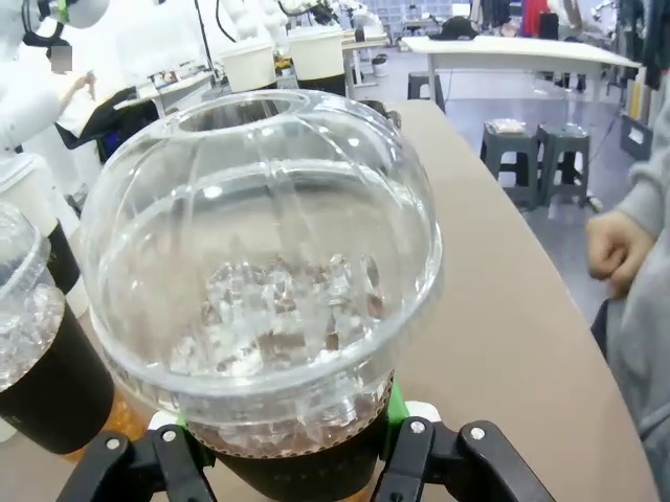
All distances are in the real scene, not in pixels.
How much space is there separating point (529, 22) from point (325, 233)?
5.666 m

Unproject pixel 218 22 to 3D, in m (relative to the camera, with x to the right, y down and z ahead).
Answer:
(-0.681, -1.377, 1.825)

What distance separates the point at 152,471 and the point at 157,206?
0.228ft

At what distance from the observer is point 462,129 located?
9.573 ft

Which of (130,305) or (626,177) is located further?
(626,177)

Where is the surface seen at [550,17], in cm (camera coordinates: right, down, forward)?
(265.8, -301.0, 346.5)

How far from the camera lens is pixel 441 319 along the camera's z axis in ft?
0.844

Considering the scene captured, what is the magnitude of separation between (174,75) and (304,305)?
2383 mm

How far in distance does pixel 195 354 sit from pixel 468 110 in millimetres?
3810

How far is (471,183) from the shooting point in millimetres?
405

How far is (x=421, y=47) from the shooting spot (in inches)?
56.36

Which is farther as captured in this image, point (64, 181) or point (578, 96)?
point (578, 96)

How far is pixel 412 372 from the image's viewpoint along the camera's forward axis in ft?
0.743

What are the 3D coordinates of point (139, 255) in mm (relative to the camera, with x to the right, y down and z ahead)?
(-44, -1, 78)

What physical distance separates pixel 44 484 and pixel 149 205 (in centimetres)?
25.4

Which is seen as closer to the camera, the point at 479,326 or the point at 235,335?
the point at 235,335

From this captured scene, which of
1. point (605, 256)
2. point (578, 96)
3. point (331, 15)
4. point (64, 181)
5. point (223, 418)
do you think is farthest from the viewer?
point (578, 96)

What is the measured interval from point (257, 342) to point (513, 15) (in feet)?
22.589

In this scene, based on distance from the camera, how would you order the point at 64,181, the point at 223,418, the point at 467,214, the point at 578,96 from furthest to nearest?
1. the point at 578,96
2. the point at 64,181
3. the point at 467,214
4. the point at 223,418

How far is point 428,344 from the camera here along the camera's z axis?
24.2 cm

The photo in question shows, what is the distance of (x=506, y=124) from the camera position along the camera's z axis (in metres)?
1.790

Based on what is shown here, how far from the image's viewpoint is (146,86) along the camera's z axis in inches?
73.09

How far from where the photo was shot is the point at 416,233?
8.5 cm
